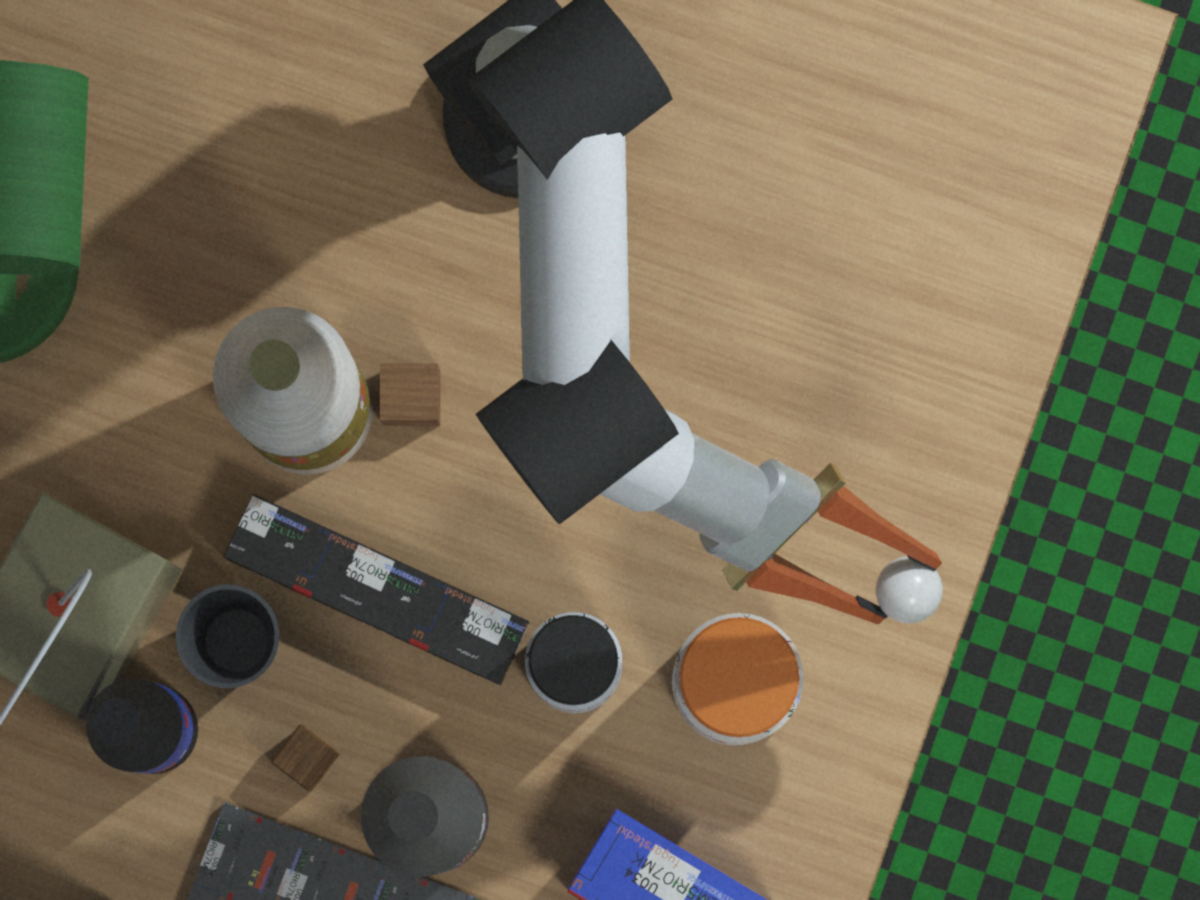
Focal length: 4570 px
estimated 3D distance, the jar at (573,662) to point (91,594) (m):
0.3
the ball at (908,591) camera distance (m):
2.9
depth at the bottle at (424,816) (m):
2.8
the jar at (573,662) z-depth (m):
3.0
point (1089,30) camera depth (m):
3.1
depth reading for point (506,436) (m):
2.7
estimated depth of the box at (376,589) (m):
3.1
